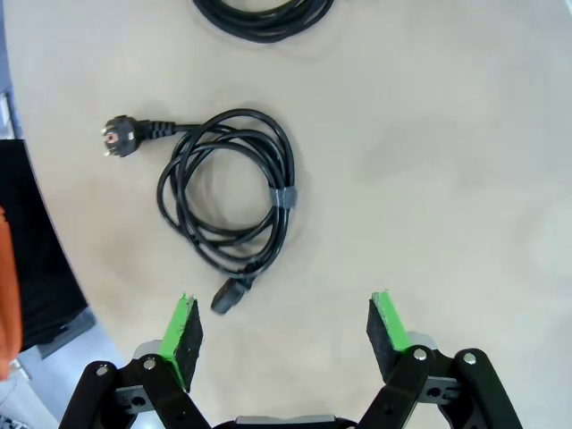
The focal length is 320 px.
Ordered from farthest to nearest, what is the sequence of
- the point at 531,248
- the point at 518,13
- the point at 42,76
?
the point at 42,76, the point at 531,248, the point at 518,13

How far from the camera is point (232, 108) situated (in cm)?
24.8

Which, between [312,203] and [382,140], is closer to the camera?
[382,140]

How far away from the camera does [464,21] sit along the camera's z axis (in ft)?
0.650

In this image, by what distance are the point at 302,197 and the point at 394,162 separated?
0.256 feet

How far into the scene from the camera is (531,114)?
0.678 feet

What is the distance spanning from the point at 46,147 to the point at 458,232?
42.5cm

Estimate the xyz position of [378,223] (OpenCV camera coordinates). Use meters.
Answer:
(0.075, 0.003, 0.253)

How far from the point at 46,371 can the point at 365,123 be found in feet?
9.105

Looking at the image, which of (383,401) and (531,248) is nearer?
(383,401)

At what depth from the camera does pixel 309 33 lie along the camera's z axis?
223 mm

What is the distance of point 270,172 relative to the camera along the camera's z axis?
0.791 feet

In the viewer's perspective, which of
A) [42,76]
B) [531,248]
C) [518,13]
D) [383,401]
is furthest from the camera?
[42,76]

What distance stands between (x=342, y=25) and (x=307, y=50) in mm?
35

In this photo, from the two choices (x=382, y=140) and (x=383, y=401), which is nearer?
(x=383, y=401)

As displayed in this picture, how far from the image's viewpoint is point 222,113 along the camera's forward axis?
0.235 metres

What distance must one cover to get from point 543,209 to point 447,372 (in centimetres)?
23.1

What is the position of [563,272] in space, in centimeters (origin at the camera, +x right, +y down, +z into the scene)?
(27.8, 5.2, 23.3)

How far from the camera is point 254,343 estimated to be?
0.996 feet

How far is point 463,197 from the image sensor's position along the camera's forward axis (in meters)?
0.236

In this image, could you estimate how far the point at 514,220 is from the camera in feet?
0.762

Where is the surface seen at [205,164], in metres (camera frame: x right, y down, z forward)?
(-0.067, -0.047, 0.264)

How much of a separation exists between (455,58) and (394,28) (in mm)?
54
